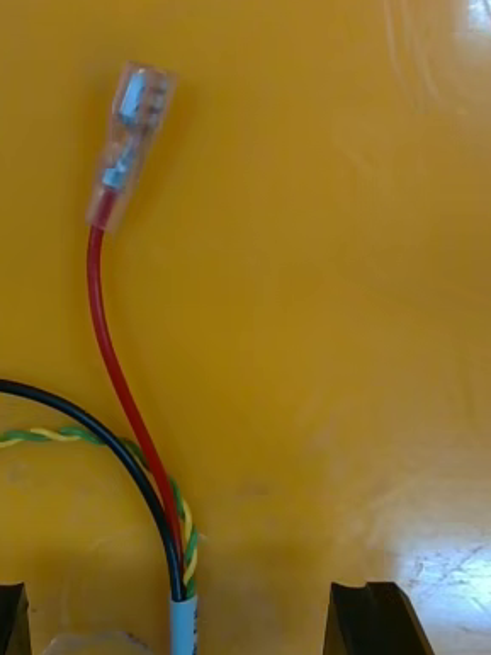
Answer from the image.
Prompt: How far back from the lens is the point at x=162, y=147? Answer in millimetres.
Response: roughly 94 mm

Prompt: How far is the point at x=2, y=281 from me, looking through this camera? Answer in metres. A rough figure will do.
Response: roughly 0.10 m

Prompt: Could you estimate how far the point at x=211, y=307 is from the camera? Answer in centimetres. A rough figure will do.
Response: roughly 10 cm

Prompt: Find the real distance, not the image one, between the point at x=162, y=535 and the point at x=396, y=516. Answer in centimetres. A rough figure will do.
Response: roughly 4 cm

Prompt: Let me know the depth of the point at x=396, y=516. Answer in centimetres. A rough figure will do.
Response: roughly 12 cm

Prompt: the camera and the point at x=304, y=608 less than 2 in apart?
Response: no

